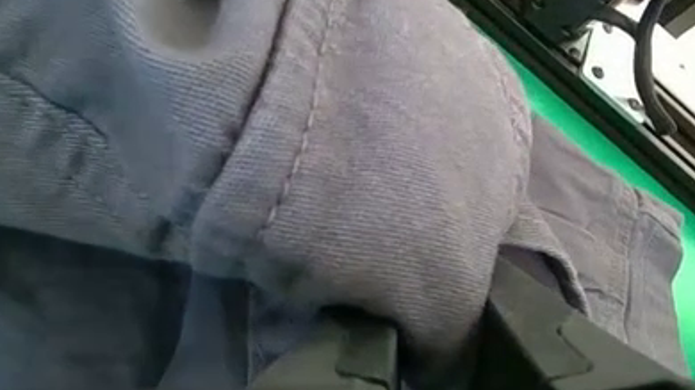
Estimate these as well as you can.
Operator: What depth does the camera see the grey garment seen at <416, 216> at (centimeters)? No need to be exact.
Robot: approx. 8 cm
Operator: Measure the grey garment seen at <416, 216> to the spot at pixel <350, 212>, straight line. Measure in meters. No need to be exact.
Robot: approx. 0.01 m
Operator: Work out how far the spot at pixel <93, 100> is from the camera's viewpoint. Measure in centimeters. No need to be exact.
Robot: approx. 9 cm
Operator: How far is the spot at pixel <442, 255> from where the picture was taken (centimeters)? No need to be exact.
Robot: approx. 8 cm
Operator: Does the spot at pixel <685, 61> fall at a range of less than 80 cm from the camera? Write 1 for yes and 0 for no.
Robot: 1
